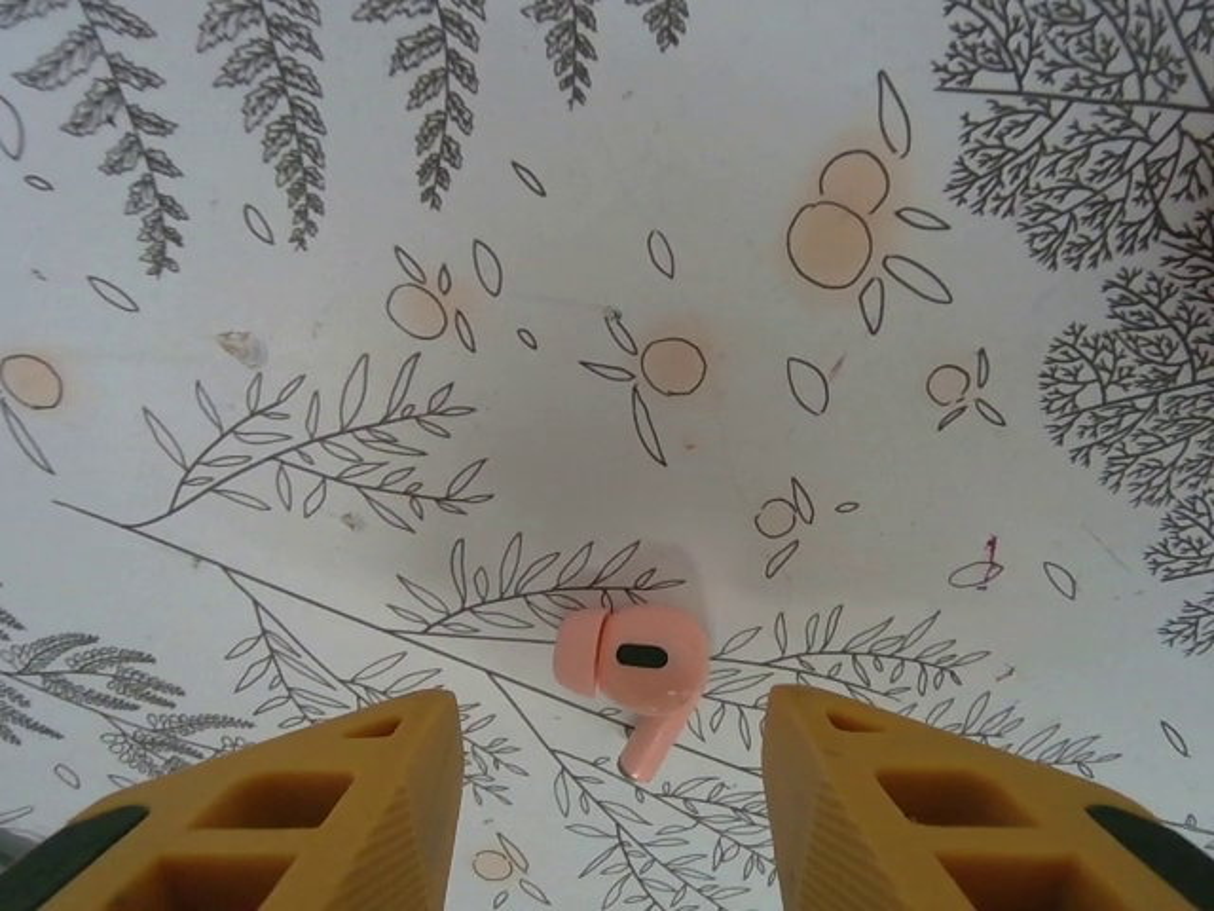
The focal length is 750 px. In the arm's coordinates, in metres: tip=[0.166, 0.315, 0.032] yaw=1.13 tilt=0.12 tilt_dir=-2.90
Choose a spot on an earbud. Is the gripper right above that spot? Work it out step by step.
Earbud: at (642, 653)
Where the gripper would land: (620, 663)
Error right in the picture ≈ 0.003 m
Error up in the picture ≈ 0.001 m
Picture right, in the arm's axes = (cos(yaw), sin(yaw)) = (cos(1.13), sin(1.13)) = (0.427, 0.904)
Picture up, in the arm's axes = (-sin(yaw), cos(yaw)) = (-0.904, 0.427)
Move = error right * picture right + error up * picture up = 0.003 * (0.427, 0.904) + 0.001 * (-0.904, 0.427) = (0.000, 0.003) m
New position = tip + move = (0.166, 0.315) + (0.000, 0.003) = (0.166, 0.318) m
Distance to move = sqrt(0.000^2 + 0.003^2) = 0.003 m
Lined up (within 0.02 m)? 0.003 < 0.02, so yes
